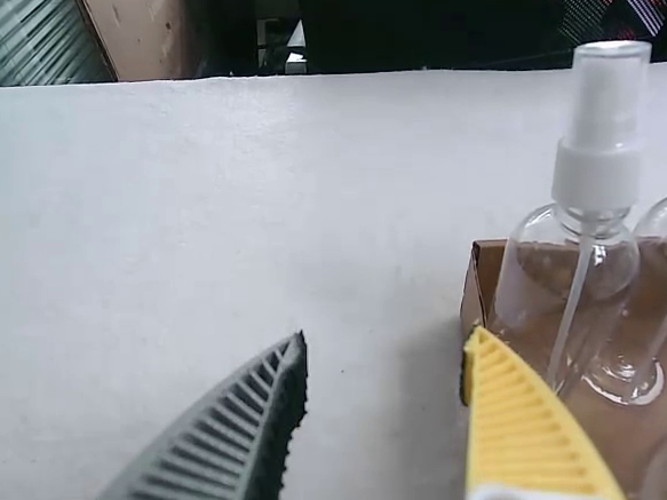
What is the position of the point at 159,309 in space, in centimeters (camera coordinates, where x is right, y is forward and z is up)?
(-9.2, 27.4, -3.1)

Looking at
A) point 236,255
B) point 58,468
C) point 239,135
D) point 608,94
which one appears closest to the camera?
point 608,94

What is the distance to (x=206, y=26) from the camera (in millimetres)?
1450

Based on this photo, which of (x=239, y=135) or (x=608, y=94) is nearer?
(x=608, y=94)

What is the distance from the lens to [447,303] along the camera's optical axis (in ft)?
0.885

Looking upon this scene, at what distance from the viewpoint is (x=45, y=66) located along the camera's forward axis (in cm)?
91.6

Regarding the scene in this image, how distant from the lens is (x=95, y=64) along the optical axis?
1021 mm

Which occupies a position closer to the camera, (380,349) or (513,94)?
(380,349)

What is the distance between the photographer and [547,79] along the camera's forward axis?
0.423 m

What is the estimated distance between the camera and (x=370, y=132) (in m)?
0.380

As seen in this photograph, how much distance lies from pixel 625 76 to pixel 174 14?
1.335m

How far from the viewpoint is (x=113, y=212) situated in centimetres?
32.9

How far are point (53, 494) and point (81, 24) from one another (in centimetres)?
99.5

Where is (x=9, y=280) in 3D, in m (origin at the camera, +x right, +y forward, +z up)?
(-0.181, 0.292, -0.017)

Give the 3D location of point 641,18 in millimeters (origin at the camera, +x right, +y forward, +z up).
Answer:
(348, 582, 262)

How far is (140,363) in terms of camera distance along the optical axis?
0.252 m

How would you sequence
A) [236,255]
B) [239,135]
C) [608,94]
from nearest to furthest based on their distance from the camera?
[608,94], [236,255], [239,135]

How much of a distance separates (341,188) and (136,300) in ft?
0.466

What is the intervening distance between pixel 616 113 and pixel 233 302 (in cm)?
19.8

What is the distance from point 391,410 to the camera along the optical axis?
0.230 metres

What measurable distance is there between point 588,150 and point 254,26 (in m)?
1.561

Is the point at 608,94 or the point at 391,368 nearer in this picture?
the point at 608,94

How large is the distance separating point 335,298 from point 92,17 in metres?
0.913
